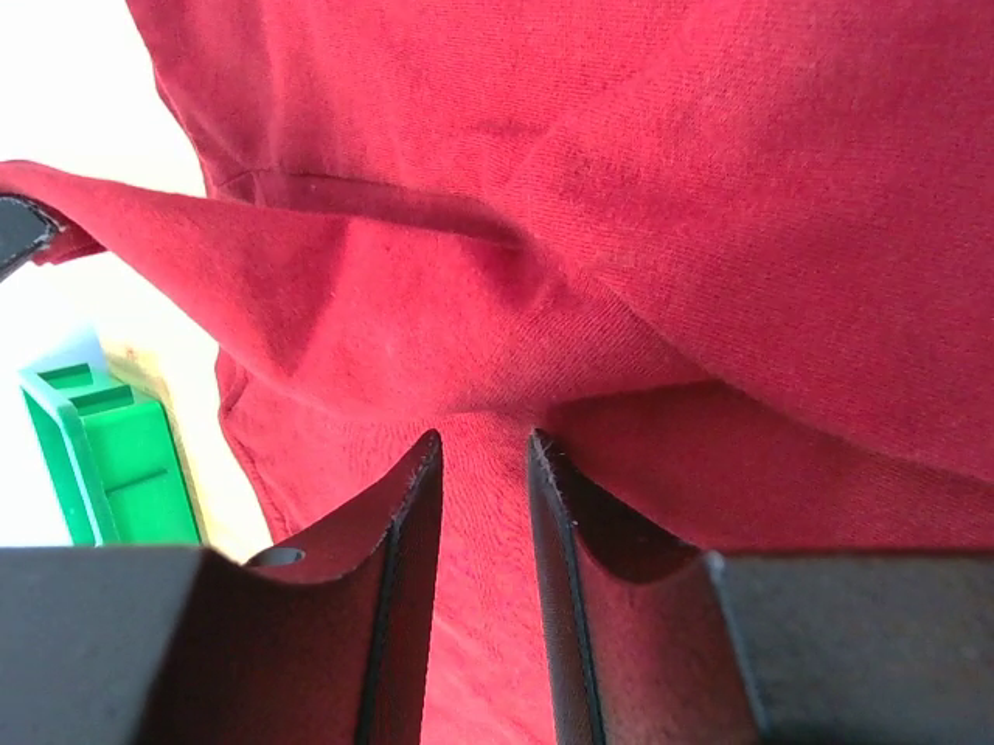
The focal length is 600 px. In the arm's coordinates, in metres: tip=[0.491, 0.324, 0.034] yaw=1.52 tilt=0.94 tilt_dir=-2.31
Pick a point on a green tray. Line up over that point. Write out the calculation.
Green tray: at (104, 438)
Spot straight below the gripper: (514, 440)
Offset right in the image ≈ -0.339 m
Offset up in the image ≈ -0.100 m
Image right, in the arm's axes = (cos(yaw), sin(yaw)) = (cos(1.52), sin(1.52)) = (0.051, 0.999)
Image up, in the arm's axes = (-sin(yaw), cos(yaw)) = (-0.999, 0.051)
Move = offset right × image right + offset up × image up = -0.339 × (0.051, 0.999) + (-0.100) × (-0.999, 0.051) = (0.083, -0.344) m
Goal = tip + move = (0.491, 0.324) + (0.083, -0.344) = (0.574, -0.020) m
Distance to move = √(0.083² + (-0.344)²) = 0.354 m
Already lined up (within 0.02 m)? 0.354 ≥ 0.02, so no
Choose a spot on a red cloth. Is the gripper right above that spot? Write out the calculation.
Red cloth: at (674, 233)
Spot straight below the gripper: (514, 440)
Offset right in the image ≈ 0.046 m
Offset up in the image ≈ 0.056 m
Image right, in the arm's axes = (cos(yaw), sin(yaw)) = (cos(1.52), sin(1.52)) = (0.051, 0.999)
Image up, in the arm's axes = (-sin(yaw), cos(yaw)) = (-0.999, 0.051)
Move = offset right × image right + offset up × image up = 0.046 × (0.051, 0.999) + 0.056 × (-0.999, 0.051) = (-0.054, 0.049) m
Goal = tip + move = (0.491, 0.324) + (-0.054, 0.049) = (0.437, 0.373) m
Distance to move = √((-0.054)² + 0.049²) = 0.073 m
Lined up (within 0.02 m)? 0.073 ≥ 0.02, so no
